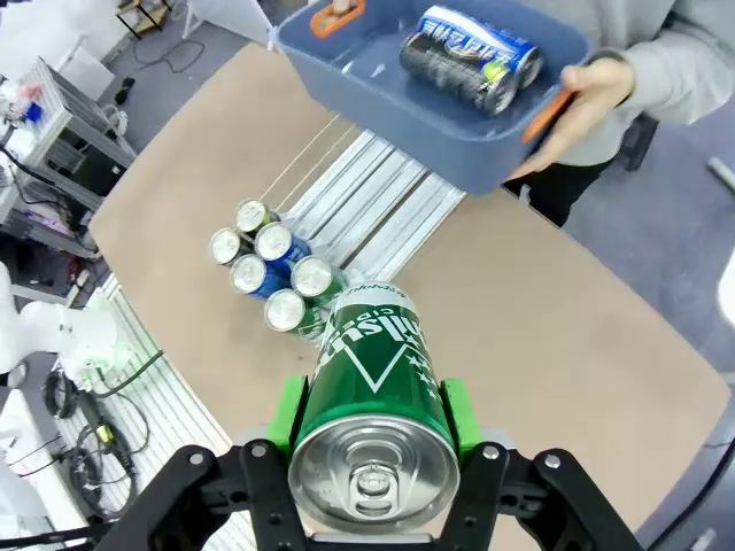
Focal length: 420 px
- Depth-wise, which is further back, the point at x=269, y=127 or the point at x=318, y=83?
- the point at x=269, y=127
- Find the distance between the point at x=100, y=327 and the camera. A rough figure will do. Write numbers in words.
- eighty-three centimetres
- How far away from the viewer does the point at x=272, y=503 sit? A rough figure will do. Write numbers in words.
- eight centimetres
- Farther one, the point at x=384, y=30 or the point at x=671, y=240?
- the point at x=671, y=240
